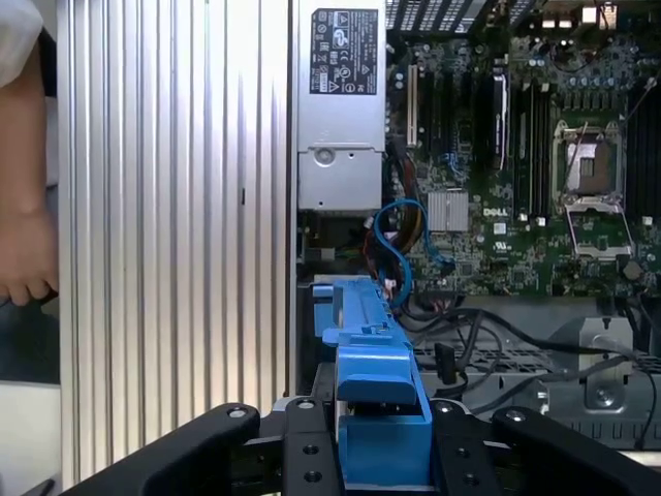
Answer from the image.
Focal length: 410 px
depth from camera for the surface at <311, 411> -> 10.8 centimetres
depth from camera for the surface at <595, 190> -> 44.1 centimetres
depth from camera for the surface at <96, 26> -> 47.4 centimetres
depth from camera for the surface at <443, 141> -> 44.1 centimetres
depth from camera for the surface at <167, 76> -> 47.4 centimetres
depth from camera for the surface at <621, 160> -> 44.3 centimetres
